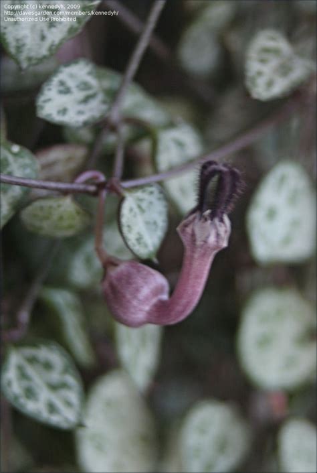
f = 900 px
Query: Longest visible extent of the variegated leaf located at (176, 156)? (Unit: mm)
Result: The longest side of the variegated leaf located at (176, 156) is approximately 10 millimeters.
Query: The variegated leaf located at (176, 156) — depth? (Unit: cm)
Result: The variegated leaf located at (176, 156) sits 10.2 centimeters from the camera.
